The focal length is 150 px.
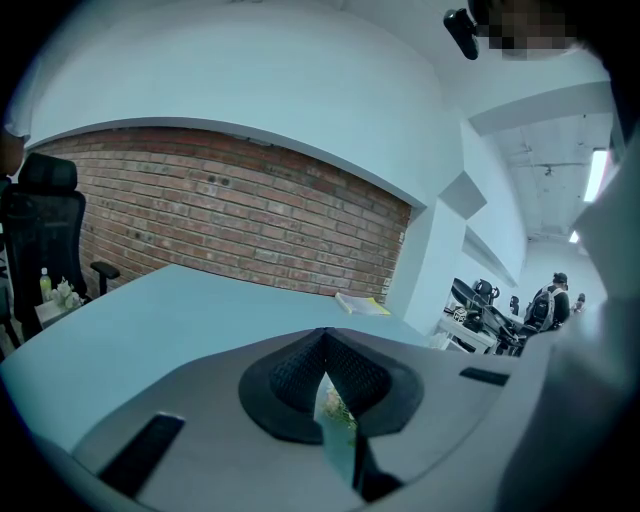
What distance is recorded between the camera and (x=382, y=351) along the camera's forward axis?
70 mm

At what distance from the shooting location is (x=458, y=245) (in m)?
0.83

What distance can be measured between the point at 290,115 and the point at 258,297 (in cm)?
78.3

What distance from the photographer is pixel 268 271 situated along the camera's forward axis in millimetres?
716

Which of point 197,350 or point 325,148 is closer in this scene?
point 197,350

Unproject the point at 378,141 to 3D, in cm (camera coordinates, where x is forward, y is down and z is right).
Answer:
(62.5, -56.2, 27.9)

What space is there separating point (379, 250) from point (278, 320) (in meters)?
0.68

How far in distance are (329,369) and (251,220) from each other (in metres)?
0.70

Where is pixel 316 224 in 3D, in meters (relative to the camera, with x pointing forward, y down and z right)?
(0.748, -0.149, -0.030)

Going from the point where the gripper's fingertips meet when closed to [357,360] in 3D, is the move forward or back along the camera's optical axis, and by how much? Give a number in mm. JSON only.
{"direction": "back", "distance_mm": 38}

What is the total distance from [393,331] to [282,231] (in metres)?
0.68

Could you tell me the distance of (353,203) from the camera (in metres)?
0.79

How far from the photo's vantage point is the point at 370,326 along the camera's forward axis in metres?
0.59

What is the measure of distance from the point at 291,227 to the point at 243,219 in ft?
0.76

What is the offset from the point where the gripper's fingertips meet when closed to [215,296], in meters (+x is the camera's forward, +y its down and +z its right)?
(0.363, 0.101, -0.398)

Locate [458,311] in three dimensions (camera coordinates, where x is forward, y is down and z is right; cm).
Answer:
(82.7, 41.3, 97.4)

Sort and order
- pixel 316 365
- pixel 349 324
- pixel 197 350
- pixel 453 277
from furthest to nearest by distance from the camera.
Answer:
pixel 453 277
pixel 349 324
pixel 197 350
pixel 316 365

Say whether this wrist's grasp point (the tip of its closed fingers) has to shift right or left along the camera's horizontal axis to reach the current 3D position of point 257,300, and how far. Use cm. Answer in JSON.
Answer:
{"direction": "left", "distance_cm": 26.5}

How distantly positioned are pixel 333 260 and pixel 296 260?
19.7 centimetres

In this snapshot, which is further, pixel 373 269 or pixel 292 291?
pixel 373 269

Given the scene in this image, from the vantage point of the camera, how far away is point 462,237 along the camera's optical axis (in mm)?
832

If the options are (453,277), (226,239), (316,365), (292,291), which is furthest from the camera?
(453,277)

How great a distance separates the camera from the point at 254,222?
66.4 cm

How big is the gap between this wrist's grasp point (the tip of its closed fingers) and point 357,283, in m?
0.80

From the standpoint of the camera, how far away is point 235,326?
1.206 ft

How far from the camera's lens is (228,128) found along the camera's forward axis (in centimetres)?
47.8

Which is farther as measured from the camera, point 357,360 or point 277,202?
point 277,202
